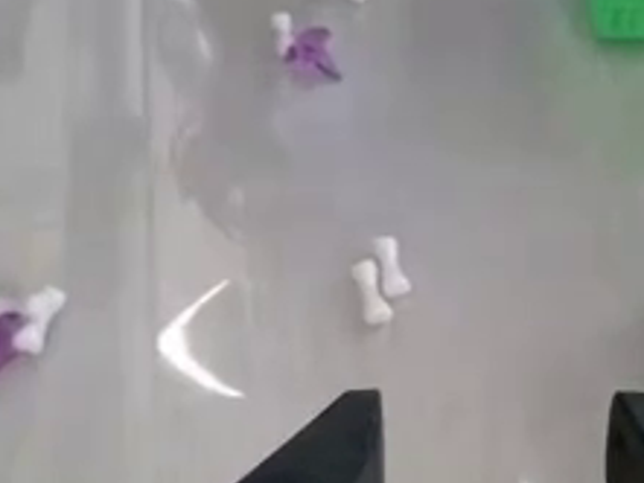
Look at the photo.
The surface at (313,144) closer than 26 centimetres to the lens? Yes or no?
no
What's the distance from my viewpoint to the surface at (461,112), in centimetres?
37.3
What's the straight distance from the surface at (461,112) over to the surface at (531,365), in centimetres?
12.3
